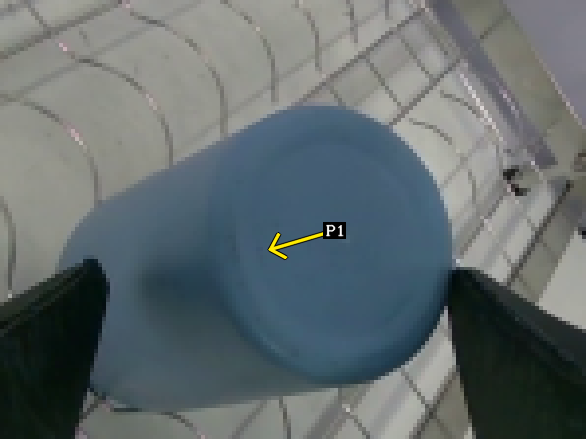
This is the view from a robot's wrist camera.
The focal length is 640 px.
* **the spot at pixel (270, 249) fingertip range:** 2.7 cm
